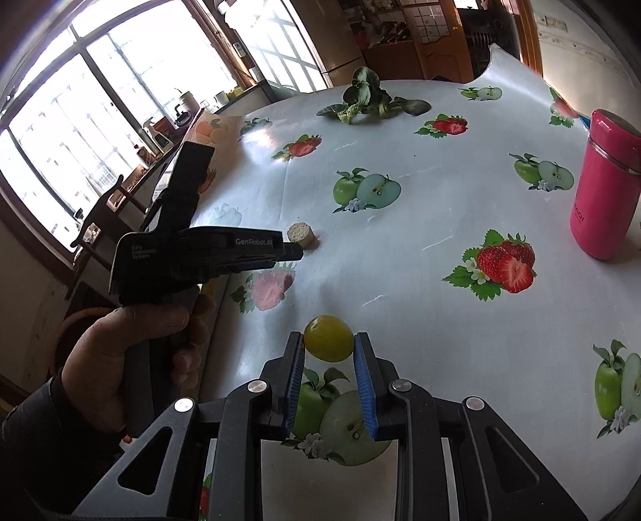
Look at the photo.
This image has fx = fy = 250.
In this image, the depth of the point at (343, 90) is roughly 43 cm.
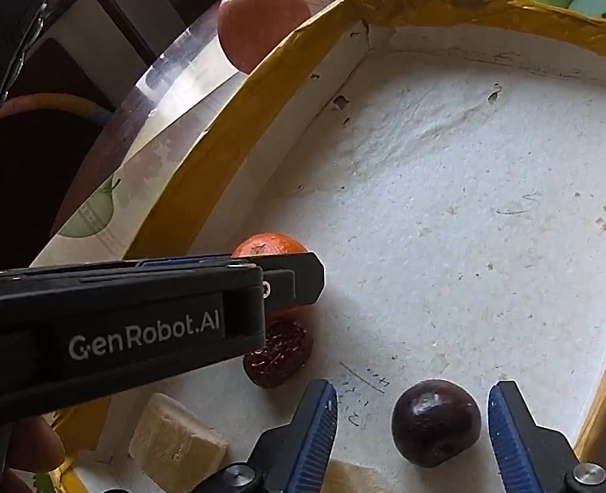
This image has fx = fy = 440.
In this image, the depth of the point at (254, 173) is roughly 23 cm.
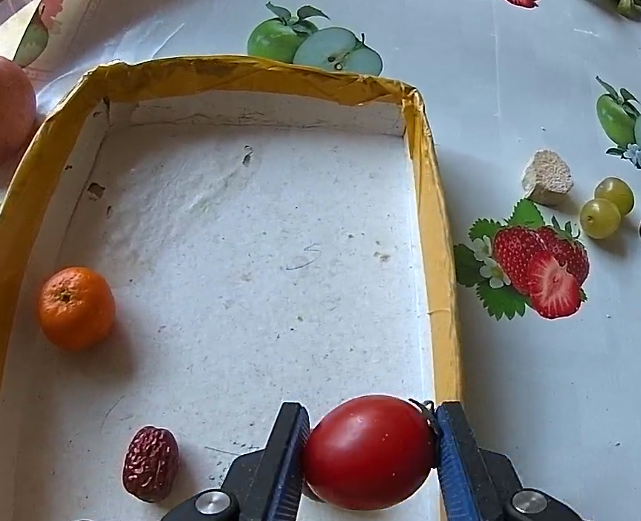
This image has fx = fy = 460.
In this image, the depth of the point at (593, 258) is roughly 23 cm.
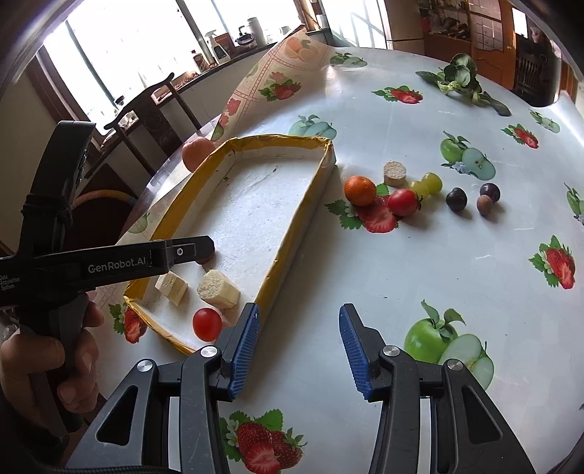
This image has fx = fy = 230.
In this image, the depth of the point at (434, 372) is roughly 7 cm.
